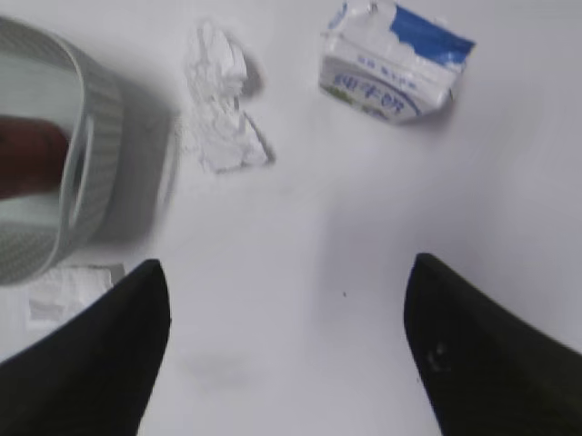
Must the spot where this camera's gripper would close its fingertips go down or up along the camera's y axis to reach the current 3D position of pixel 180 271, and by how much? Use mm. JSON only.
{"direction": "down", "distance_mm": 27}

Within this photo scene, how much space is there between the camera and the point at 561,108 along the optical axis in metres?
0.307

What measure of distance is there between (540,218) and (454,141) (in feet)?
0.271

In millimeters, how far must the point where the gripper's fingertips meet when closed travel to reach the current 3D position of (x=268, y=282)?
216

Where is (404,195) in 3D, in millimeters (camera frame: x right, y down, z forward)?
(80, -4, 320)

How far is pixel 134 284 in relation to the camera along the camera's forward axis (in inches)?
3.97

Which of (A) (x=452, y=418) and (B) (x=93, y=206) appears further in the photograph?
(B) (x=93, y=206)

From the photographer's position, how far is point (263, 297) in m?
0.335

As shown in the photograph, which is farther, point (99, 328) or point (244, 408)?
point (244, 408)

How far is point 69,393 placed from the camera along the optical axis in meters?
0.069

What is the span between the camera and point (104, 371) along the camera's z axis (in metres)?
0.082

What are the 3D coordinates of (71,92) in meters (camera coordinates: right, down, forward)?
(-0.156, -0.077, 0.318)

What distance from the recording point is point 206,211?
0.328 meters

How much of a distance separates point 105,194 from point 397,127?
0.204m

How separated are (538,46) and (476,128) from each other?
66 mm

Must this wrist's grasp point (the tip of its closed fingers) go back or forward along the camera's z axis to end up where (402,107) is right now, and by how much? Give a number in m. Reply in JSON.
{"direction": "forward", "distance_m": 0.126}

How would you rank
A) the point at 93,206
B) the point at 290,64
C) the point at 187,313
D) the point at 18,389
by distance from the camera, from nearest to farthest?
1. the point at 18,389
2. the point at 93,206
3. the point at 290,64
4. the point at 187,313

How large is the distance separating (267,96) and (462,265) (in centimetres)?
18.5

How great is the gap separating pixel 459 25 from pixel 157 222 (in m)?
0.252

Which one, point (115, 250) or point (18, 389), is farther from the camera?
point (115, 250)

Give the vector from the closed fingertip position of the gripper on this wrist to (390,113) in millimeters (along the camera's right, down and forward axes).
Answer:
(61, -80, 153)

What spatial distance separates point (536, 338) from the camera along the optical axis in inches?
3.18

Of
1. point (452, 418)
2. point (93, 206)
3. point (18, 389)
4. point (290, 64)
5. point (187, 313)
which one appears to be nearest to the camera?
point (18, 389)

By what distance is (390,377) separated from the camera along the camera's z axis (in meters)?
0.339

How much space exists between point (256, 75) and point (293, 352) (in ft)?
0.678

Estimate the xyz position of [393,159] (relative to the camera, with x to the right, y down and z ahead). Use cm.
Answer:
(7.1, -3.0, 31.7)

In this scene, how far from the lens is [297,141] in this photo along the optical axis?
31.8 centimetres
